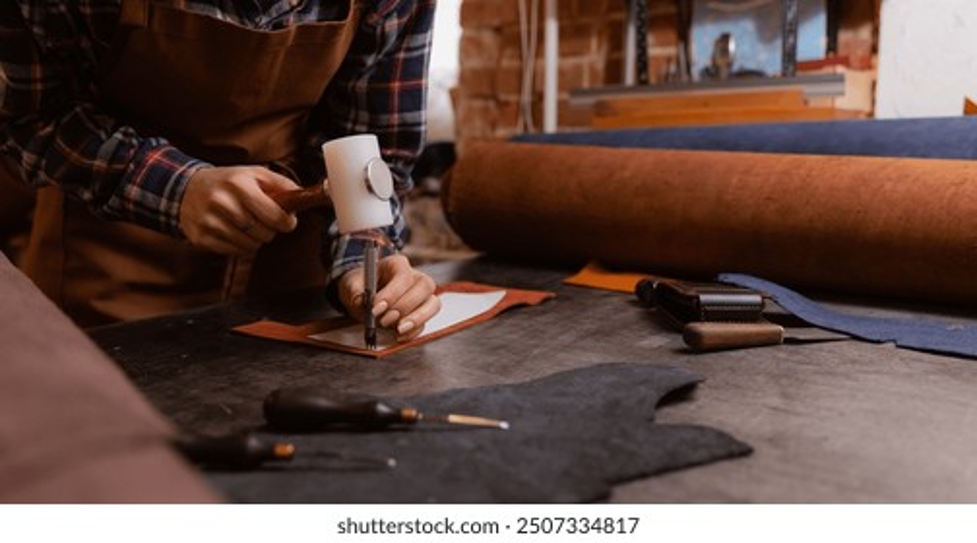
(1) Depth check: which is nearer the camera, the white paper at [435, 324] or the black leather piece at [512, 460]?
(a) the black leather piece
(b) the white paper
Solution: a
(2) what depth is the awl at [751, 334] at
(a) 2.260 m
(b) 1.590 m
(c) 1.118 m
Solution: c
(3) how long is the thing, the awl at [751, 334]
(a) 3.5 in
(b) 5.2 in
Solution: b
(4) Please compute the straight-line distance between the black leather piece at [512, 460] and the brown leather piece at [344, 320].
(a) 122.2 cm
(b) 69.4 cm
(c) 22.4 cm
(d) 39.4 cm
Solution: d
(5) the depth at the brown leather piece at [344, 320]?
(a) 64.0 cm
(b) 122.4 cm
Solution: b
